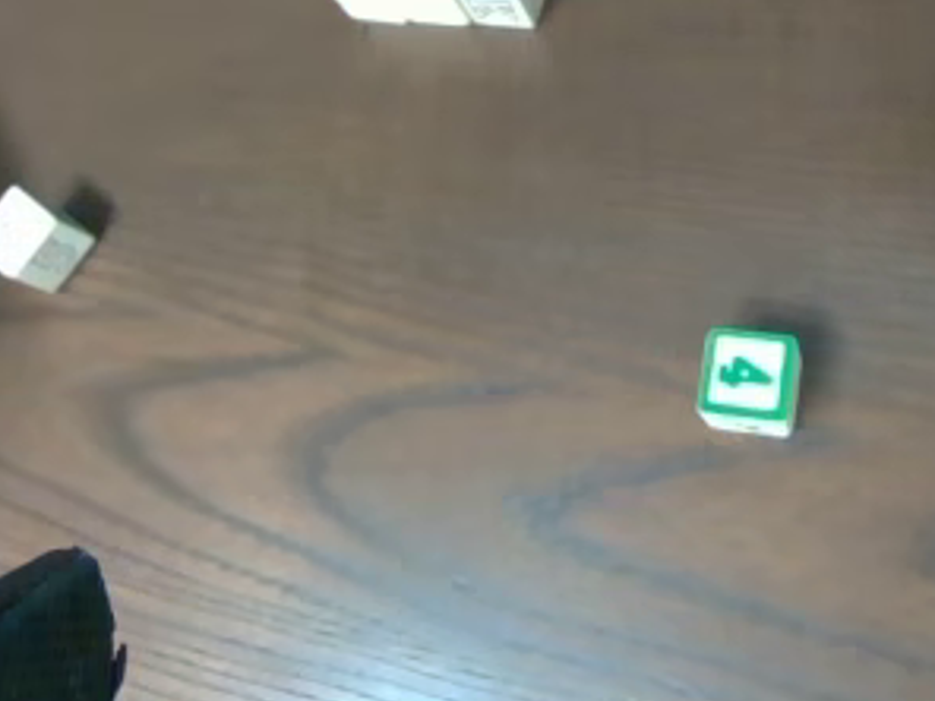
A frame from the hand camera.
the cube near (747,399) est. width (cm) = 3.1
depth to the cube near (747,399) (cm) = 33.6
